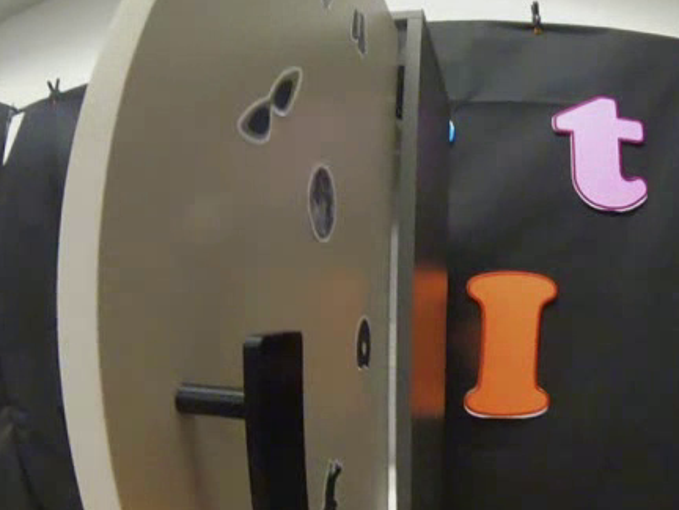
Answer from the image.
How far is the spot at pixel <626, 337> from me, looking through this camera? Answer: 852 mm.
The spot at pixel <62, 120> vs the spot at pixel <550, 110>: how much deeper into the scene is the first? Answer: 239 mm.
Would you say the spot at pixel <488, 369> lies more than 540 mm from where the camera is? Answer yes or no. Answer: Yes.
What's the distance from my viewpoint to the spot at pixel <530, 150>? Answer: 977 mm.
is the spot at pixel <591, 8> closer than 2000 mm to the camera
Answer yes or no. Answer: Yes.
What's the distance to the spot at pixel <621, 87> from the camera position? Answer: 931 mm.
